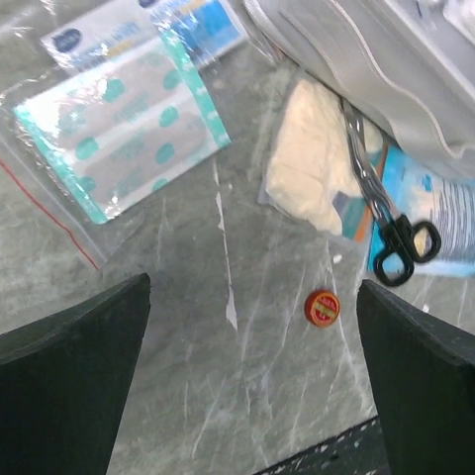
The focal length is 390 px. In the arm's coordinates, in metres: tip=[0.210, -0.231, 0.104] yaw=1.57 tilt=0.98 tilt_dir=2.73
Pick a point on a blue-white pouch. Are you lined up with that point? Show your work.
Blue-white pouch: pixel (132, 123)
Going straight down, the gripper lands at: (180, 266)
Error right in the image ~ -0.031 m
Error up in the image ~ 0.076 m
Image right, in the arm's axes = (cos(yaw), sin(yaw)) = (cos(1.57), sin(1.57)) = (0.001, 1.000)
Image up, in the arm's axes = (-sin(yaw), cos(yaw)) = (-1.000, 0.001)
Move = error right * image right + error up * image up = -0.031 * (0.001, 1.000) + 0.076 * (-1.000, 0.001) = (-0.076, -0.031) m
Goal = tip + move = (0.210, -0.231) + (-0.076, -0.031) = (0.134, -0.262) m
Length of the move = sqrt((-0.076)**2 + (-0.031)**2) = 0.082 m
Lined up (within 0.02 m)? 0.082 >= 0.02, so no
